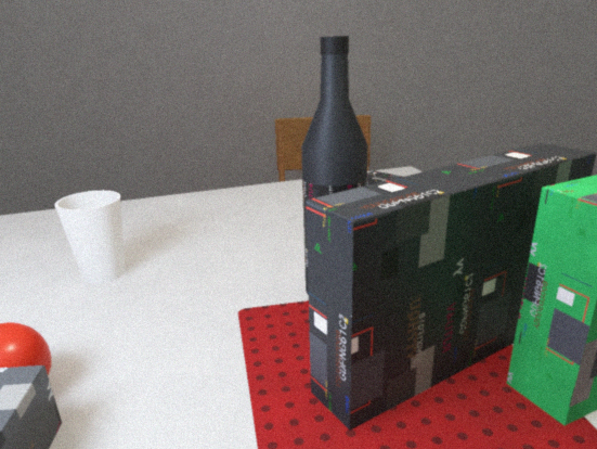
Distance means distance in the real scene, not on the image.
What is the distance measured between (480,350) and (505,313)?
44 mm

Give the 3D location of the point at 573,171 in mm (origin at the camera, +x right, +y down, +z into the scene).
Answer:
(261, -49, 478)

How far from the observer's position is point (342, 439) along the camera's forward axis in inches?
15.76

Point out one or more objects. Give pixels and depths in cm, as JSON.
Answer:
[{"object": "cup", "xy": [94, 233], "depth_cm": 64.3}]

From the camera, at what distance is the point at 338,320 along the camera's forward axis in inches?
15.15

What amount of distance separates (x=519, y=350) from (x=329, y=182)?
25.3 cm

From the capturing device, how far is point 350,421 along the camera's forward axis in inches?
15.95

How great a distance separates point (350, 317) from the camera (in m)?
0.370

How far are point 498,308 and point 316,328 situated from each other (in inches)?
7.47

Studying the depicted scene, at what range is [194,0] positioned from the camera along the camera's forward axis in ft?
8.377

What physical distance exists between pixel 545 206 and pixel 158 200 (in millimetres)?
787

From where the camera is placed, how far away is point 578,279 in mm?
375

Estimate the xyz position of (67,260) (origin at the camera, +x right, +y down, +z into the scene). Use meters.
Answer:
(-0.354, 0.056, 0.749)

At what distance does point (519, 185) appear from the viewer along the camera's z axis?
436 millimetres

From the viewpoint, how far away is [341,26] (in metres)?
2.613
